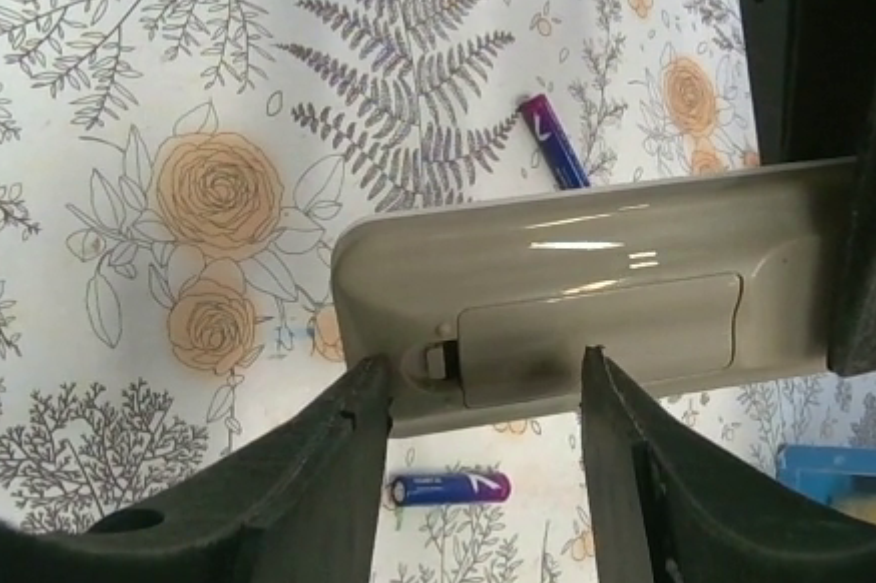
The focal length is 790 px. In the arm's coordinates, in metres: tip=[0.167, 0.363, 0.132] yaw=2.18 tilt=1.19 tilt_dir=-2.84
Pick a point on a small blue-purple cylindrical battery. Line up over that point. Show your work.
Small blue-purple cylindrical battery: pixel (462, 485)
Spot straight below the gripper: (483, 374)
Error right in the picture ≈ 0.068 m (as if seen from straight overhead; perspective puts the point's pixel left of the landing spot)
Error up in the picture ≈ -0.028 m
Picture right, in the arm's axes = (cos(yaw), sin(yaw)) = (cos(2.18), sin(2.18)) = (-0.572, 0.820)
Picture up, in the arm's axes = (-sin(yaw), cos(yaw)) = (-0.820, -0.572)
Move = error right × picture right + error up × picture up = 0.068 × (-0.572, 0.820) + (-0.028) × (-0.820, -0.572) = (-0.016, 0.072) m
Target = tip + move = (0.167, 0.363) + (-0.016, 0.072) = (0.151, 0.435) m
Length of the move = √((-0.016)² + 0.072²) = 0.074 m
Already lined up (within 0.02 m)? 0.074 ≥ 0.02, so no
